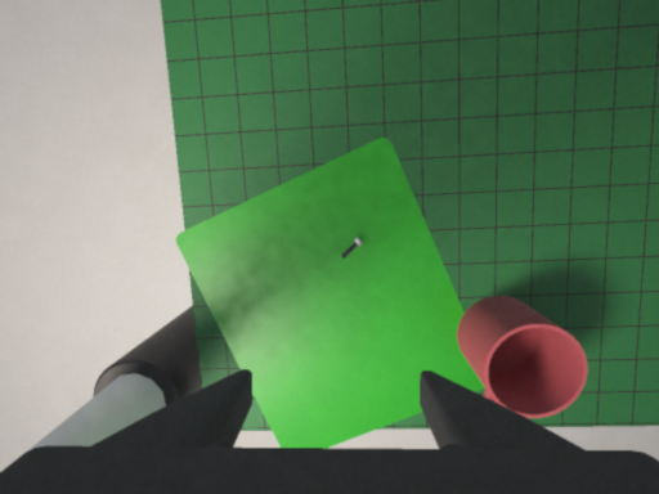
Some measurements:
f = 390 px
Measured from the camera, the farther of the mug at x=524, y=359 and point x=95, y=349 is point x=95, y=349.
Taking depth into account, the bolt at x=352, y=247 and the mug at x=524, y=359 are 7.9 inches apart.
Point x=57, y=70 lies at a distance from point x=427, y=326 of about 43.4 inches.
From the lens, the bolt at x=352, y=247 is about 14.4 inches away.
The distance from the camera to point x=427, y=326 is 14.9 inches.
